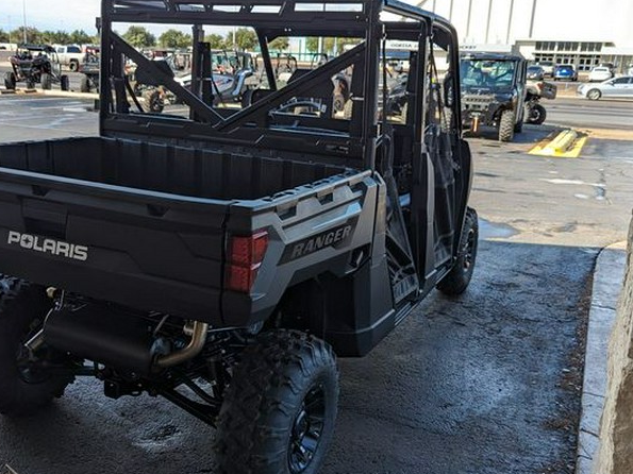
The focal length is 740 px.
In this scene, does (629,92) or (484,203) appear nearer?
(484,203)

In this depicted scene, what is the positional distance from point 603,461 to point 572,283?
504cm

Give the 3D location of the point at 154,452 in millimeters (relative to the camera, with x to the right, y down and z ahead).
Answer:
(-790, 1053, 3588)

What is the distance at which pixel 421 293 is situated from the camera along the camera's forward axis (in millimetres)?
4599

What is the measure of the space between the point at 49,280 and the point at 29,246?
16cm

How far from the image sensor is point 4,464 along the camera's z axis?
3358 mm

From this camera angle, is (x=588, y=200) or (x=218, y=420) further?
(x=588, y=200)

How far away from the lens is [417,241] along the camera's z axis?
4.55 meters

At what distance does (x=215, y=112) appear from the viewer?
4229mm

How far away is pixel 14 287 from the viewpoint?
3.64 meters

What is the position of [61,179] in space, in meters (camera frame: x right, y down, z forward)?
(-0.98, -0.22, 2.82)

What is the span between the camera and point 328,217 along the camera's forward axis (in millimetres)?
3074

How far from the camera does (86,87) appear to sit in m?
26.3

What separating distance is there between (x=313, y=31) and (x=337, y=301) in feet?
5.85

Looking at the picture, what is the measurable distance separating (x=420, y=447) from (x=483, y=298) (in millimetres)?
2672

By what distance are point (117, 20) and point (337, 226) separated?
210 centimetres

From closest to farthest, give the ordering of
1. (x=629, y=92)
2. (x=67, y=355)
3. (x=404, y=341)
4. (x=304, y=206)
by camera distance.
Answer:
(x=304, y=206)
(x=67, y=355)
(x=404, y=341)
(x=629, y=92)

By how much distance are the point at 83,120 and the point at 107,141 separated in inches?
581

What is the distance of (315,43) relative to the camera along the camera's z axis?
785 centimetres

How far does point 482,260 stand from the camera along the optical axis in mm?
7406

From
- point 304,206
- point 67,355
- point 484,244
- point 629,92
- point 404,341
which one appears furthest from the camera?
point 629,92

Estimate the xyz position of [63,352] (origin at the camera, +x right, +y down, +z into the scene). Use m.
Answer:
(-1.23, 0.56, 3.54)
